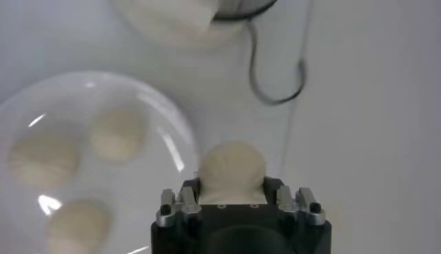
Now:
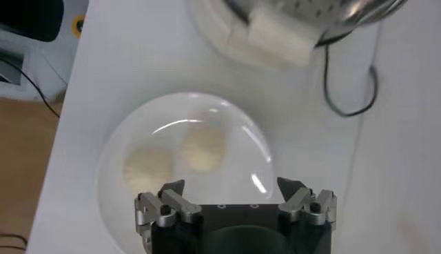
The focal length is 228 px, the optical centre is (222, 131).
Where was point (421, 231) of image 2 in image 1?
[349, 217]
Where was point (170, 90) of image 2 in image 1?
[76, 68]
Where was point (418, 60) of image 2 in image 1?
[340, 55]
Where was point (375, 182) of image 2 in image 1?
[306, 170]
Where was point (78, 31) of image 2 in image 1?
out of view
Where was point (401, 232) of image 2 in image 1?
[331, 218]
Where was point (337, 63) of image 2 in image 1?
[264, 52]
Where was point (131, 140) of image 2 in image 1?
[20, 122]
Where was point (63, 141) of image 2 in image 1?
out of view
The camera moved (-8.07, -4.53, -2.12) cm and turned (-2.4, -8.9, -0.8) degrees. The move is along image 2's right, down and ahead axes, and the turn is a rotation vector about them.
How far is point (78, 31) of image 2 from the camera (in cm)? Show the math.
In image 1: out of view, so can't triangulate
Estimated depth ~ 79.4 cm
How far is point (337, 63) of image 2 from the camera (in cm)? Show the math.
In image 1: (264, 52)
Lens distortion: small
Corrected for the turn = (264, 52) rotated by (2.4, 8.9, 0.8) degrees = (304, 38)
Shift in x = 304 - 337 = -33 px
Pixels from centre = 304 - 222 = 82 px
Depth = (focal length * move right - pixels from centre * move ahead) / shift = (228 * (-8.07) - 82 * (-2.12)) / (-33) = (-1839.96 - (-173.84)) / (-33) = -1666.12 / (-33) = 50.5 cm
